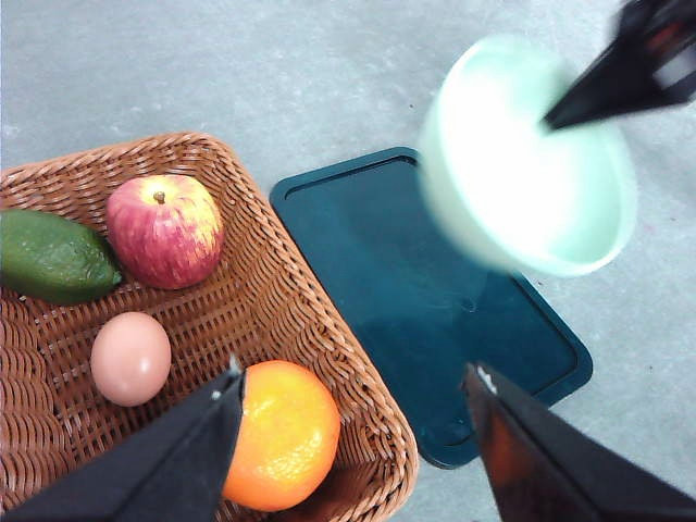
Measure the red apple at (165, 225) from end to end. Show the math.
Real size ≈ 7.5 cm
Edge pixels: (165, 175), (165, 288)
Size in the image = 288 - 175 = 113 px
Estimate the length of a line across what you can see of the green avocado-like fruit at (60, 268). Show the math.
Real size ≈ 5.4 cm
Edge pixels: (60, 218), (60, 303)
Size in the image = 303 - 218 = 85 px
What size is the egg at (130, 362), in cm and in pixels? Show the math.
Real size ≈ 5.5 cm
Edge pixels: (130, 312), (130, 406)
Size in the image = 406 - 312 = 94 px
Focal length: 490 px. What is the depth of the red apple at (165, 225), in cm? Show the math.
Distance from the camera = focal length * real size / size in the image = 490 * 7.5 / 113 = 32.5 cm
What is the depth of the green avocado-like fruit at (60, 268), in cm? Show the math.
Distance from the camera = focal length * real size / size in the image = 490 * 5.4 / 85 = 31.1 cm
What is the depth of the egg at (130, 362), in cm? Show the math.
Distance from the camera = focal length * real size / size in the image = 490 * 5.5 / 94 = 28.7 cm
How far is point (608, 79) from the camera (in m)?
0.292
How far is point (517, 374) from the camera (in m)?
0.378
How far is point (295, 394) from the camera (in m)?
0.269
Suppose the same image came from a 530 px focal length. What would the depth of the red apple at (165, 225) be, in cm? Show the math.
Distance from the camera = focal length * real size / size in the image = 530 * 7.5 / 113 = 35.2 cm
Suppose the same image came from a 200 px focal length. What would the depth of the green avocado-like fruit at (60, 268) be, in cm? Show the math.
Distance from the camera = focal length * real size / size in the image = 200 * 5.4 / 85 = 12.7 cm
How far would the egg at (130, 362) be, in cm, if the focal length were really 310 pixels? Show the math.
Distance from the camera = focal length * real size / size in the image = 310 * 5.5 / 94 = 18.1 cm
